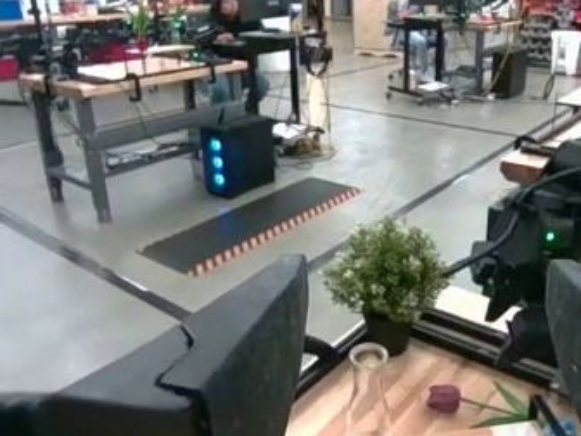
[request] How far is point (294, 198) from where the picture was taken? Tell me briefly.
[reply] It's 12.6 ft away.
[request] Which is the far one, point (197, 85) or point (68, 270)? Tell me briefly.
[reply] Point (197, 85) is deeper.
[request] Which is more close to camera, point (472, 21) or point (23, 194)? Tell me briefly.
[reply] Point (23, 194) is nearer the lens.
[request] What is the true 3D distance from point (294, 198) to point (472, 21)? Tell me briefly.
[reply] Roughly 9.3 ft.
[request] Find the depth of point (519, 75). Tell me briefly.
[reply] Estimated at 18.0 ft.
